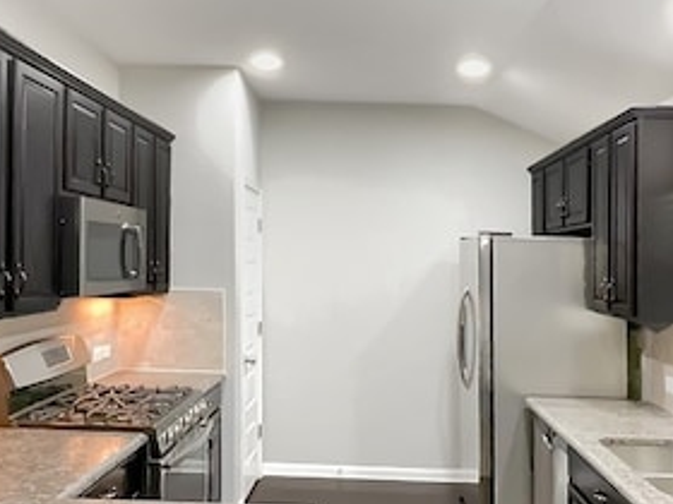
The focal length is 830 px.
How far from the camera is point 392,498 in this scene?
5.74 m

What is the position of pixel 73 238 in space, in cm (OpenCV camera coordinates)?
(-106, -4, 340)

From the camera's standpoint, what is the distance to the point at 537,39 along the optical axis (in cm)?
438

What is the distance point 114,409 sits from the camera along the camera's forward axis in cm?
372

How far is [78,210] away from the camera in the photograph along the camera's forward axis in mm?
3432

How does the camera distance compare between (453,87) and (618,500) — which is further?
(453,87)

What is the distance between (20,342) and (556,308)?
110 inches

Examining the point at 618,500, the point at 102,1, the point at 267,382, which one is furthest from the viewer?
the point at 267,382

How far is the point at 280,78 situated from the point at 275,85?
0.23 meters

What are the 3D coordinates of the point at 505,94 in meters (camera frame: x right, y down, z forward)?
(1.13, -1.02, 5.68)

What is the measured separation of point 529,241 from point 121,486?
264cm

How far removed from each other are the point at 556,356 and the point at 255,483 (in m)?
2.55

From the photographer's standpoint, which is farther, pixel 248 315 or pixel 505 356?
pixel 248 315

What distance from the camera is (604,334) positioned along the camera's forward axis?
4.62 meters

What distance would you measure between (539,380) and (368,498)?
1.80 m

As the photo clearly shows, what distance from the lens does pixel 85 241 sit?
3486mm

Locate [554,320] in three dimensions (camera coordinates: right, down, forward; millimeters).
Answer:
(1214, 389, 4600)

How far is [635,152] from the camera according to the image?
387 centimetres

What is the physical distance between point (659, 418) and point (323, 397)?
2.90 m

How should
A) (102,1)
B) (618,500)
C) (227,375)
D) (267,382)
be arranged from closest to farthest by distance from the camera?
(618,500)
(102,1)
(227,375)
(267,382)

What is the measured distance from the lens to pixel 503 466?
447 cm

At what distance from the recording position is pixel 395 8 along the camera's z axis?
4138 millimetres

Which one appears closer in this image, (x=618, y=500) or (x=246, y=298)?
(x=618, y=500)
